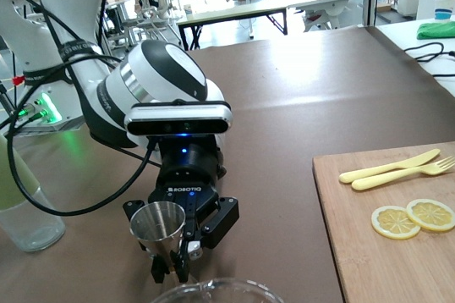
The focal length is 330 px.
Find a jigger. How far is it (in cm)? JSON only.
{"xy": [157, 224], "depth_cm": 29.8}
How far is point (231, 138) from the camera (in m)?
0.71
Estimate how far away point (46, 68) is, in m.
0.86
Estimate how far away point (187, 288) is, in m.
0.14
